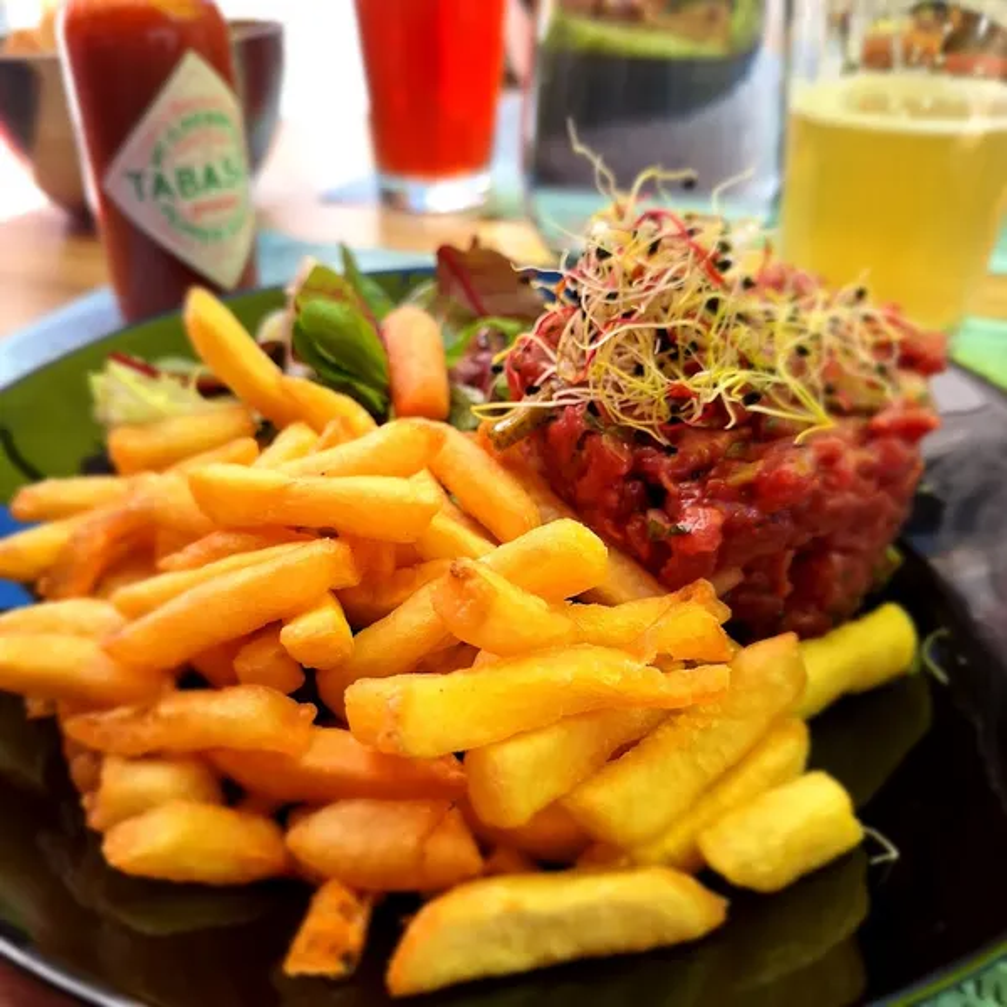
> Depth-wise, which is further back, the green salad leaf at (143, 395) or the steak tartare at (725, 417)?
green salad leaf
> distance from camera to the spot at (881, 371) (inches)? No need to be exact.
12
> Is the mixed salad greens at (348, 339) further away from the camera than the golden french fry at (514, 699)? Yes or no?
Yes.
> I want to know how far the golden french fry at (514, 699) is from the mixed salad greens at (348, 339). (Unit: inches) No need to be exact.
4
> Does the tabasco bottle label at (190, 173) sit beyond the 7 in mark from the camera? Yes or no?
Yes.
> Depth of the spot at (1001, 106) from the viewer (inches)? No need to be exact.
14
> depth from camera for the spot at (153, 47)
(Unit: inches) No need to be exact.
15
